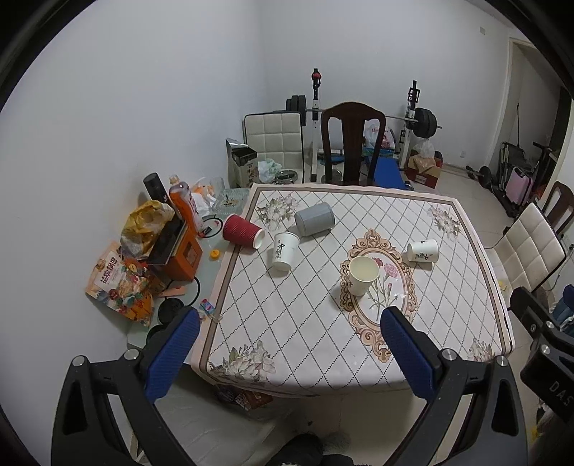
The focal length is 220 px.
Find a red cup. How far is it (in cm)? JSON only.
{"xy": [242, 230], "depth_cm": 63.0}
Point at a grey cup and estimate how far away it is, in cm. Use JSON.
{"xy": [315, 223], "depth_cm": 64.1}
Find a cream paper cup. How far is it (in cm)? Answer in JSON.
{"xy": [363, 275], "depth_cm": 48.5}
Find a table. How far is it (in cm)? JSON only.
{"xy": [287, 323], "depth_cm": 50.8}
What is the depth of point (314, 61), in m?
1.63
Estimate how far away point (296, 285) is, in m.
0.58
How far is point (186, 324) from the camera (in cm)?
9.5
